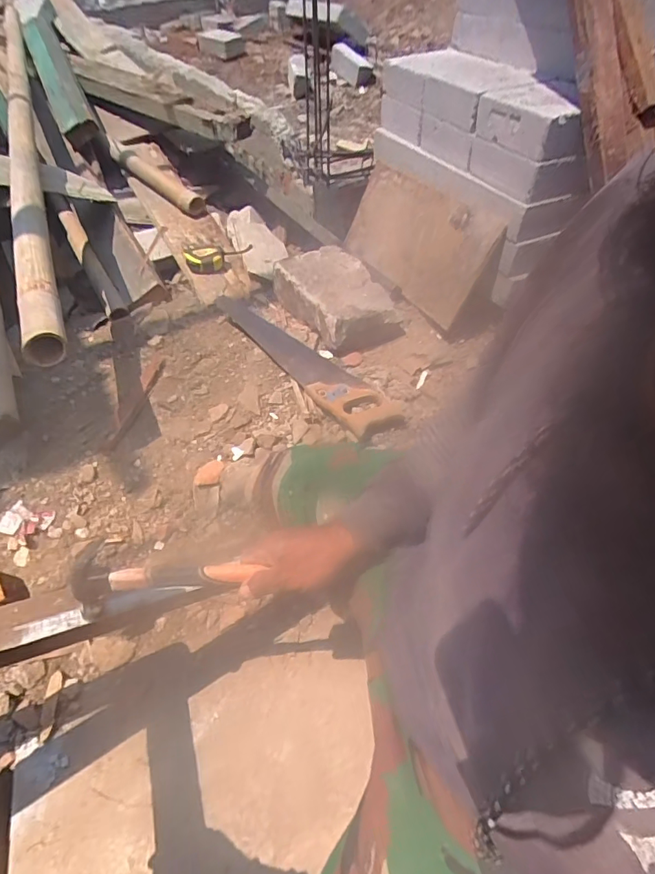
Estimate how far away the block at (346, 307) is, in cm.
118.4
